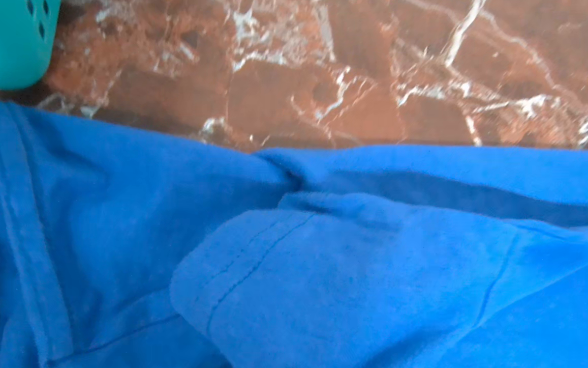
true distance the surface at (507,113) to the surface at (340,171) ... 11 cm
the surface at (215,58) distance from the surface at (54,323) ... 13 cm
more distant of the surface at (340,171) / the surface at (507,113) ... the surface at (507,113)
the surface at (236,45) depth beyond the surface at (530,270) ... 4 cm
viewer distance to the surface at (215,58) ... 18 cm
